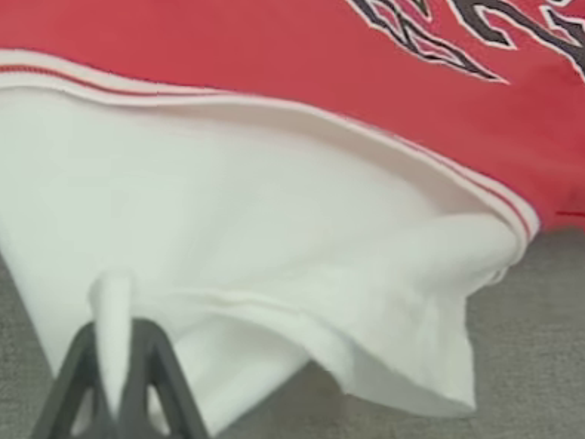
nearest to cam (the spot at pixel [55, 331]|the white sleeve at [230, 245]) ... spot at pixel [55, 331]
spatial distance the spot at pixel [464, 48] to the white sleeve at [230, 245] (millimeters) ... 170
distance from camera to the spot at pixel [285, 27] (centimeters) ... 23
